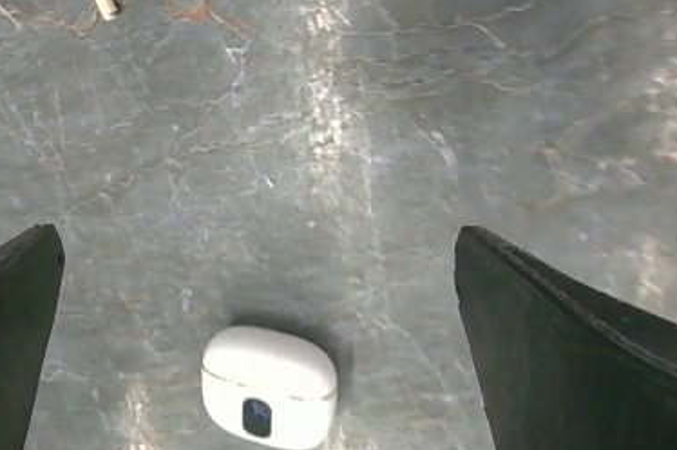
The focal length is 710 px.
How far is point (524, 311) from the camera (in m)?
0.11
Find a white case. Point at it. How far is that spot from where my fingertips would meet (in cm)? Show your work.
Where the fingertips would meet: at (257, 241), depth: about 14.9 cm
White case: at (276, 367), depth: about 26.0 cm
Forward = object depth - fingertip depth = 26.0 - 14.9 = 11.1 cm
Right of the fingertips: about 0.5 cm
Down from the fingertips: about 6.2 cm
Straight-line distance = sqrt(forward^2 + right^2 + down^2) = sqrt(11.1^2 + 0.5^2 + 6.2^2) = 12.7 cm
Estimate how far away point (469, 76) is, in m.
0.23
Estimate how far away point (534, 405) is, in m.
0.10
